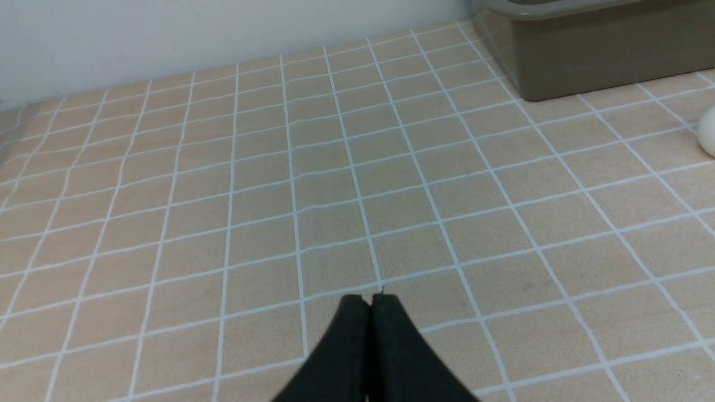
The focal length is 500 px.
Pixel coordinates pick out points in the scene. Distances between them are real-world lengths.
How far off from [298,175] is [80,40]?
31.0 centimetres

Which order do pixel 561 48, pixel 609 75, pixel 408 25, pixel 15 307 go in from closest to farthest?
pixel 15 307 < pixel 561 48 < pixel 609 75 < pixel 408 25

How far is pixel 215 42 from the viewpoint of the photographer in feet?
1.776

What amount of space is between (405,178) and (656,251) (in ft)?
0.543

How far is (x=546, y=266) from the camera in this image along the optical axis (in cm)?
29.6

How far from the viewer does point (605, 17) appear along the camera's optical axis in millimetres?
350

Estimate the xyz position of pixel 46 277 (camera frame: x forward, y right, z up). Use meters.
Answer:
(0.345, -0.213, -0.048)

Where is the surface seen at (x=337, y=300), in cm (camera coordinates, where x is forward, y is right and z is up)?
(29.7, -1.3, -5.5)

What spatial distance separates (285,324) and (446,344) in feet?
0.301

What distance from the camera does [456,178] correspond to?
36.4 centimetres

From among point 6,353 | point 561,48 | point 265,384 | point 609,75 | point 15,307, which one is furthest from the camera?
point 609,75

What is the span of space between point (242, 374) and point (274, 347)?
0.071 feet

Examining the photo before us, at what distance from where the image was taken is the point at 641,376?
0.790 ft

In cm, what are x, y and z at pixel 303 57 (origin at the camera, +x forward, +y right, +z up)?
(54.1, -6.0, 16.0)

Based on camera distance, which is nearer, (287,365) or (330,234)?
(287,365)

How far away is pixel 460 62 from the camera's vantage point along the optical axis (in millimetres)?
486

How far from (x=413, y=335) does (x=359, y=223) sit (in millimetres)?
249

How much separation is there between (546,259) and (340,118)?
0.221 m

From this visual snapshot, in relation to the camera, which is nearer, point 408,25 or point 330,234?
point 330,234

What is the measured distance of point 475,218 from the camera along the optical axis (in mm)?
333

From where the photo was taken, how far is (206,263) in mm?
335

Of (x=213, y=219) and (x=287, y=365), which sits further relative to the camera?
(x=213, y=219)

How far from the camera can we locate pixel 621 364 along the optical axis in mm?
246
